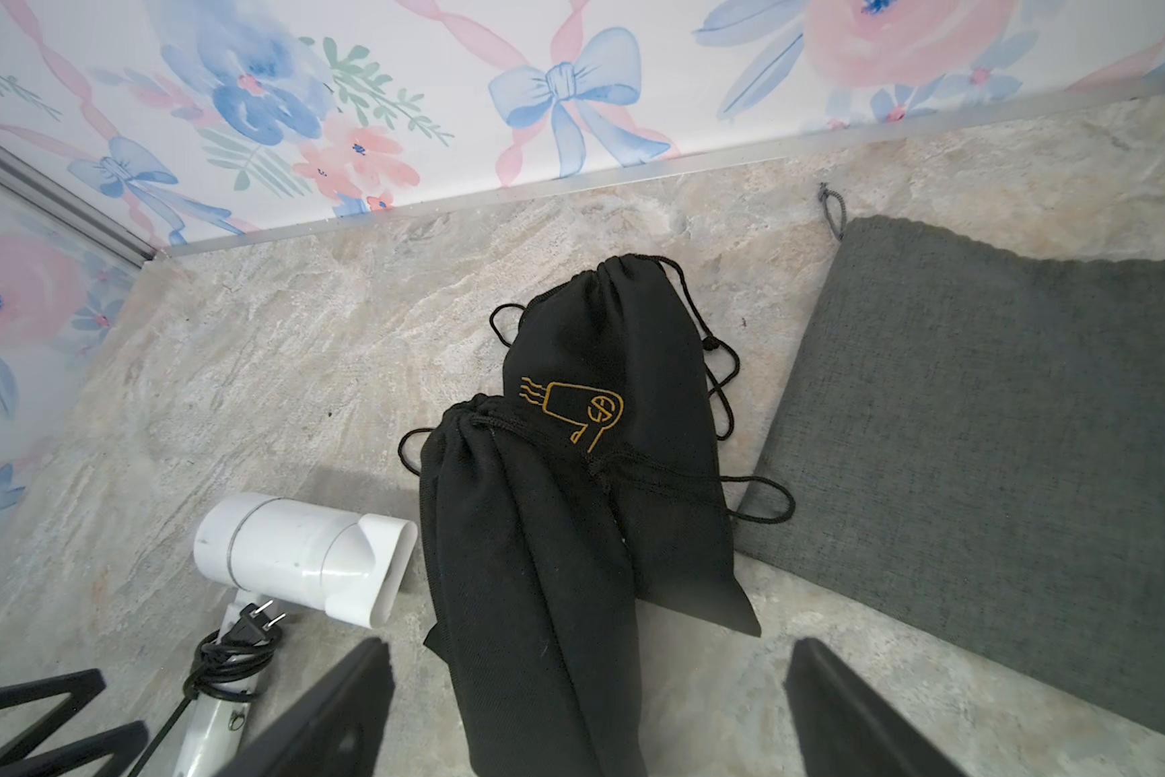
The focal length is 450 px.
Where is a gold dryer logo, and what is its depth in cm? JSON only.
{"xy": [600, 410], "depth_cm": 29.3}
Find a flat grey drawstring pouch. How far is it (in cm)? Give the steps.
Pixel: (991, 449)
Edge pixels: (953, 643), (1091, 260)
Size in pixels = √((1091 − 953)² + (643 − 260)²) = 407 px
Actual size ≈ 26.4 cm
Depth = focal length × actual size / size in pixels = 450 × 26.4 / 407 = 29.2 cm
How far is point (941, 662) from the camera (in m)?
0.26
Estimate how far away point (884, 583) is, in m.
0.27
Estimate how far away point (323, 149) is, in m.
0.47
